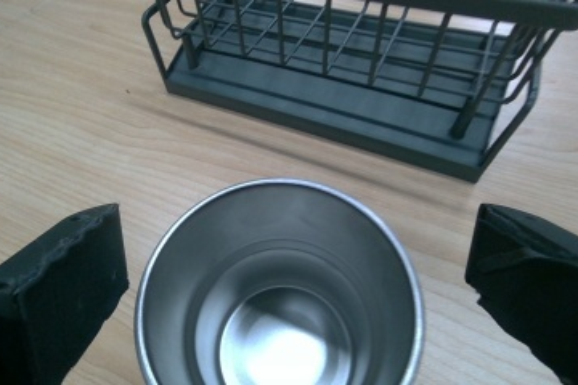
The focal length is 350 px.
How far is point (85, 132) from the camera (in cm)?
26.3
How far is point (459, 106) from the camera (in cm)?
20.9
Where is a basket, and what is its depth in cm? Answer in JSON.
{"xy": [402, 77], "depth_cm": 22.8}
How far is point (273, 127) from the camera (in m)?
0.248
